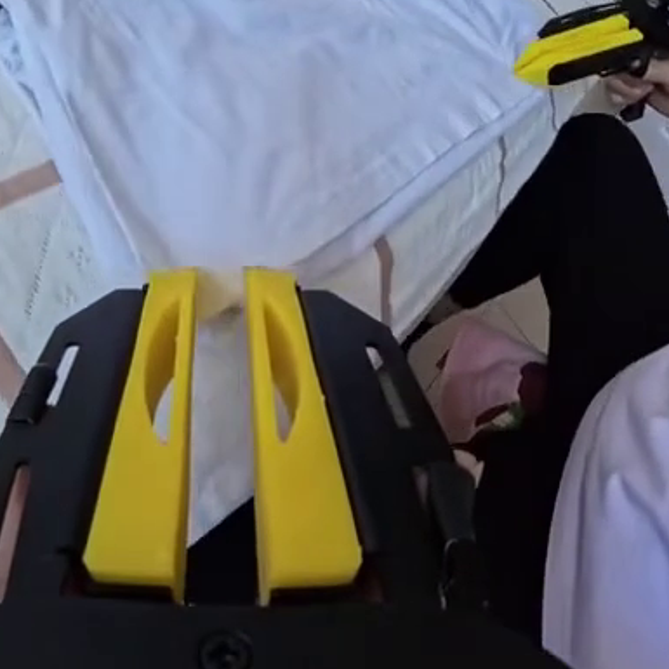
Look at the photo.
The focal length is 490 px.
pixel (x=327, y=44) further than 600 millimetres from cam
nope
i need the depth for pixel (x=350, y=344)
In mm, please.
Estimated at 103 millimetres.
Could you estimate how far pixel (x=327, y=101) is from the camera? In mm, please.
The camera is 247 millimetres from pixel (x=327, y=101).
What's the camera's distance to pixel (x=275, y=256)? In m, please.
Somewhere near 0.200 metres.
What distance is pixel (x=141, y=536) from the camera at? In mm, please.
Its depth is about 64 millimetres.
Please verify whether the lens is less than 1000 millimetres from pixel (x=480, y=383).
yep
